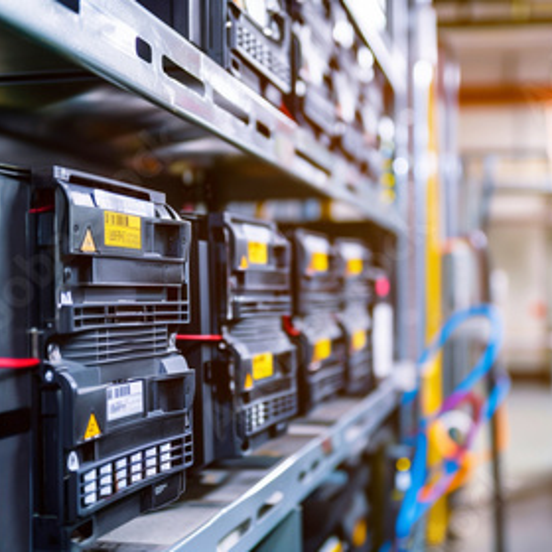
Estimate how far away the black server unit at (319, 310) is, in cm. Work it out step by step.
Opposite edges: (299, 228), (320, 403)
Physical size ~ 34.1 cm
Size in pixels = sqrt((320 - 299)**2 + (403 - 228)**2) = 176 px
Focal length ~ 730 px
Depth = focal length * physical size / size in pixels = 730 * 34.1 / 176 = 141.4 cm
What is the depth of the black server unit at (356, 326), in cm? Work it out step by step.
Opposite edges: (350, 240), (356, 396)
Physical size ~ 36.5 cm
Size in pixels = sqrt((356 - 350)**2 + (396 - 240)**2) = 156 px
Depth = focal length * physical size / size in pixels = 730 * 36.5 / 156 = 170.8 cm
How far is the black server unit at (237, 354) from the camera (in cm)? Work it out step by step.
Opposite edges: (227, 212), (242, 455)
Physical size ~ 33.6 cm
Size in pixels = sqrt((242 - 227)**2 + (455 - 212)**2) = 243 px
Depth = focal length * physical size / size in pixels = 730 * 33.6 / 243 = 100.9 cm
